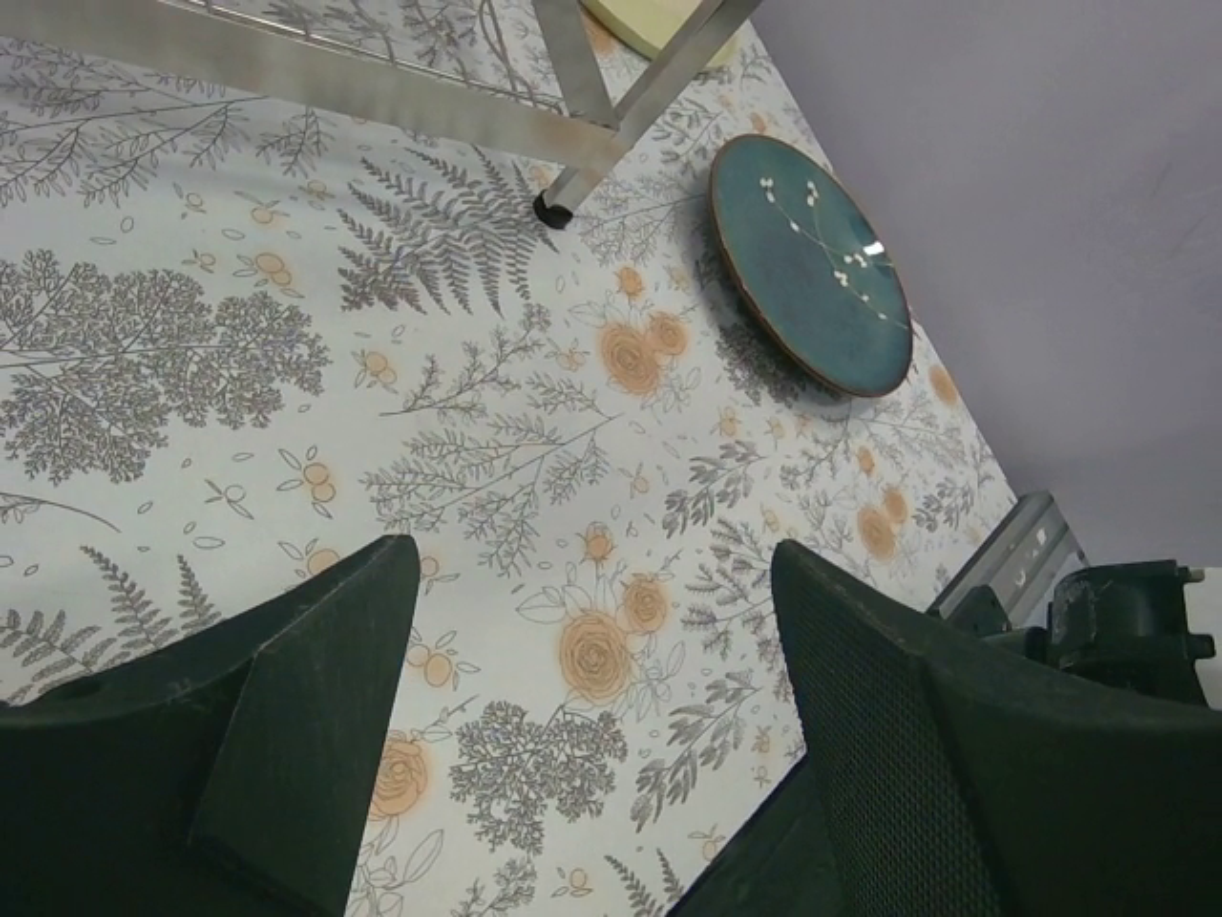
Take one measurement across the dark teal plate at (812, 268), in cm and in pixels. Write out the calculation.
True size ≈ 21.4 cm
Edge pixels: (729, 141), (889, 392)
Size in pixels = √((889 − 729)² + (392 − 141)²) = 298 px
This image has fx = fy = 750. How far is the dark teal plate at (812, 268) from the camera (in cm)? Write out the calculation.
Depth = focal length × true size / size in pixels = 750 × 21.4 / 298 = 53.9 cm
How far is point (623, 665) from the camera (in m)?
0.35
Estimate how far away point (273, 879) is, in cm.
8.7
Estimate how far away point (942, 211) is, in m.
0.66
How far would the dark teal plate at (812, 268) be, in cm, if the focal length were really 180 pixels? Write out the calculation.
Depth = focal length × true size / size in pixels = 180 × 21.4 / 298 = 12.9 cm
